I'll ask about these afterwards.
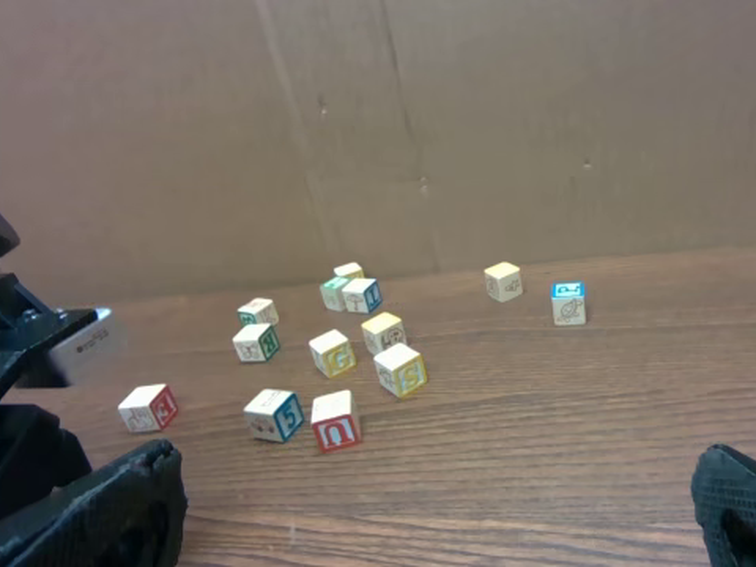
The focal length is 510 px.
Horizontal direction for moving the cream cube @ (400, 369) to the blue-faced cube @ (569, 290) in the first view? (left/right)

right

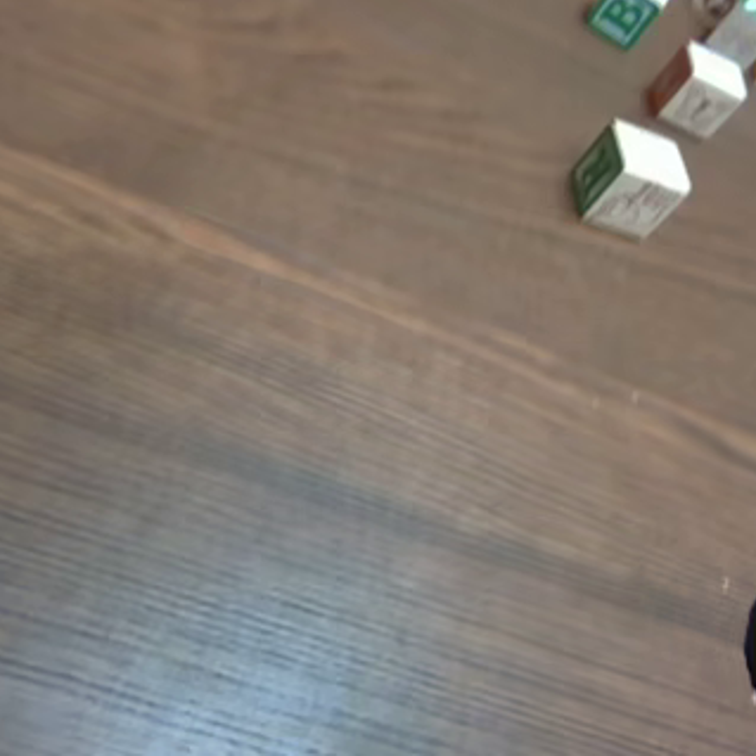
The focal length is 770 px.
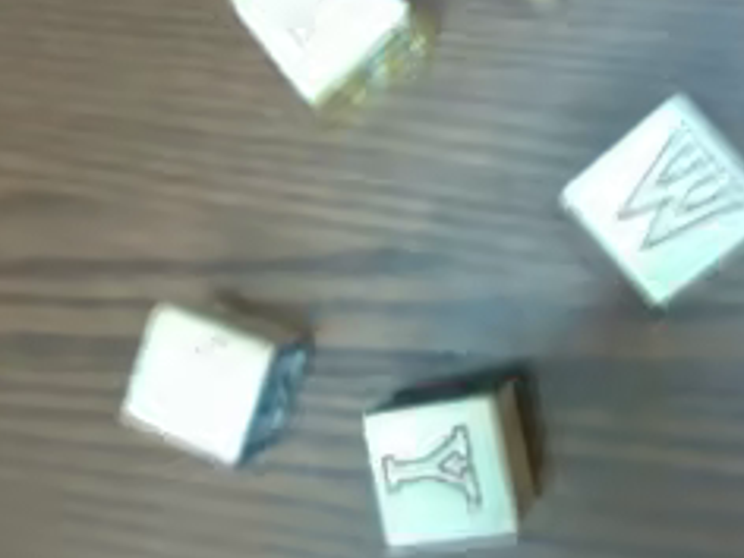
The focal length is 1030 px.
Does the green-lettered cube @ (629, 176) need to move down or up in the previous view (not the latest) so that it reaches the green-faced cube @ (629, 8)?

up

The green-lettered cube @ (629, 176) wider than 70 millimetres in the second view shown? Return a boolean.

false

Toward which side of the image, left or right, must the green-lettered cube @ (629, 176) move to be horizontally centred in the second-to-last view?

left

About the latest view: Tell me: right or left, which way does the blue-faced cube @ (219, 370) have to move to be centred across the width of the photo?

right

